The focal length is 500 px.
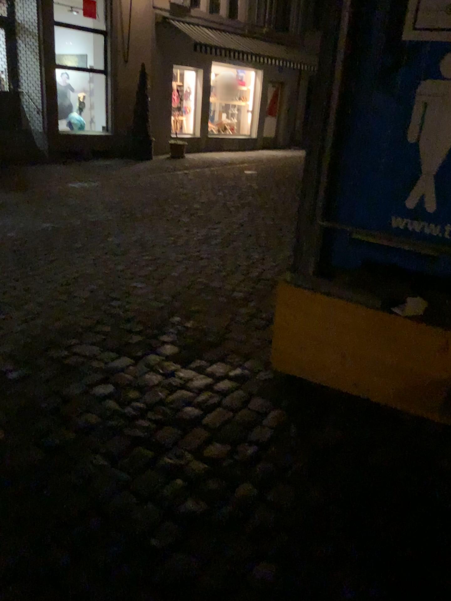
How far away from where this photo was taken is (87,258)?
185 inches

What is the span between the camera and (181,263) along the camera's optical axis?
15.1 ft

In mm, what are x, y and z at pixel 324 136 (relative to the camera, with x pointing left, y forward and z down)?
(-455, 2275, -722)

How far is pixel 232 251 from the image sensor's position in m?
4.95

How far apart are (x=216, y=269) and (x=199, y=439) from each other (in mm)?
2384

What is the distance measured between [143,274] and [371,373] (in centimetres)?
245

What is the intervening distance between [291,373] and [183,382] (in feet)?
1.88

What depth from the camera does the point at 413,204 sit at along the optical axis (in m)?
2.19

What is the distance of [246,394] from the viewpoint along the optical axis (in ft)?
8.26

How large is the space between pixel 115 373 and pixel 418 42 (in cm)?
213

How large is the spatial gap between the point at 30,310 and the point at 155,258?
4.70 ft

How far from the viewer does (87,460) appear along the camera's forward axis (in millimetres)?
2055

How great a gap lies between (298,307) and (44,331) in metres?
1.73

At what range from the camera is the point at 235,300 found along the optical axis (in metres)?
3.72

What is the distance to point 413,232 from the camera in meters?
2.23

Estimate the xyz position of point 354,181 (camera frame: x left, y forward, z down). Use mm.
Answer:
(-611, 2334, -531)

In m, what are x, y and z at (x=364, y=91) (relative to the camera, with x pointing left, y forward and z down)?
(-0.63, 2.25, -0.91)

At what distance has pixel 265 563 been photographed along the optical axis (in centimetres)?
157
